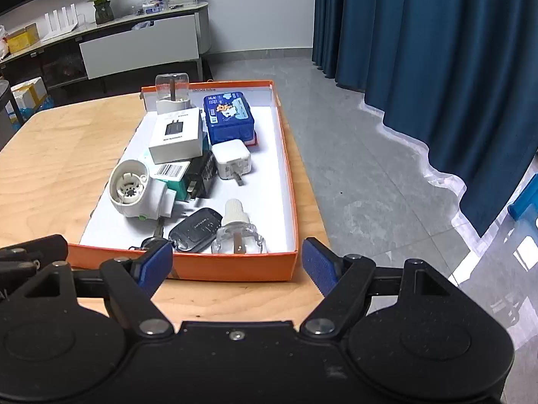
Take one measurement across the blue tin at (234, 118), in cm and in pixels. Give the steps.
Actual size ≈ 5.9 cm
Edges: (206, 123), (252, 116)
Size in pixels = √((252 − 206)² + (123 − 116)²) = 47 px
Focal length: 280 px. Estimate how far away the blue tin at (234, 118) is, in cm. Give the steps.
Depth = focal length × actual size ÷ size in pixels = 280 × 5.9 ÷ 47 = 35.1 cm
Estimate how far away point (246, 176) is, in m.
0.336
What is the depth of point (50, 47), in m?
1.157
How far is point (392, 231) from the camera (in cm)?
71.4
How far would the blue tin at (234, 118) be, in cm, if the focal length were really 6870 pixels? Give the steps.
Depth = focal length × actual size ÷ size in pixels = 6870 × 5.9 ÷ 47 = 862.4 cm
